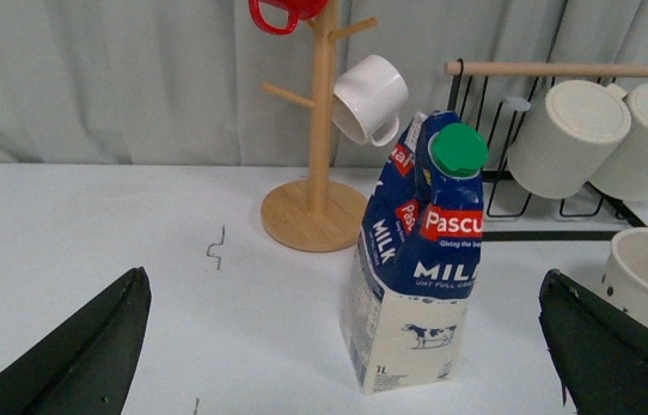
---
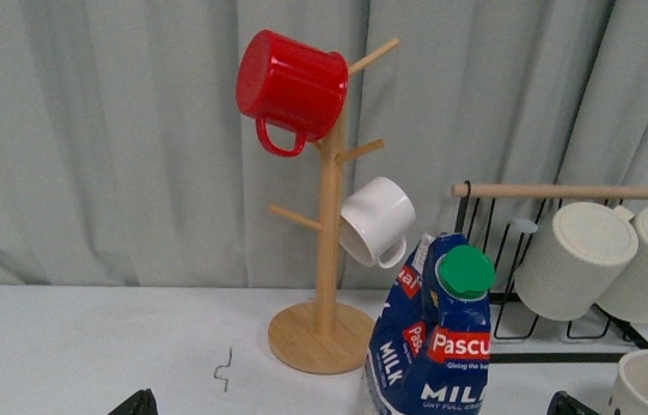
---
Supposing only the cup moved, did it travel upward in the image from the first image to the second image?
No
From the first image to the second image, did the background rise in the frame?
No
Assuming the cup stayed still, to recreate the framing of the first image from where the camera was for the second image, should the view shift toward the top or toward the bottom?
Toward the bottom
